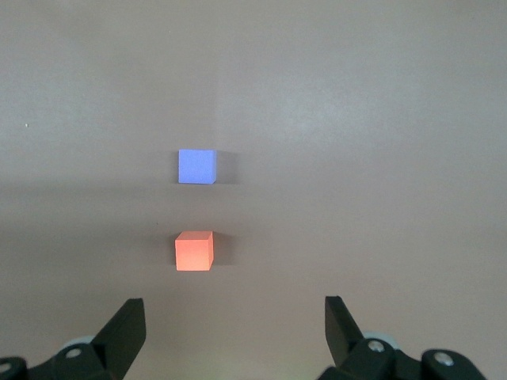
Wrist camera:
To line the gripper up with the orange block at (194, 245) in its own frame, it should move 10 centimetres to the left and 9 centimetres down.
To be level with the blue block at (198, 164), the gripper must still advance 39 centimetres.
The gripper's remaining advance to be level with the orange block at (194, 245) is 40 centimetres.
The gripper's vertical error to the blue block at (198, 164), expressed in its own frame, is 6 centimetres up.
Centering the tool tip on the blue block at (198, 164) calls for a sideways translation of 9 centimetres to the left.
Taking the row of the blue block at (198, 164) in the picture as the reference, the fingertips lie below it.
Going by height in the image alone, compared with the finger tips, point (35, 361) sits lower.
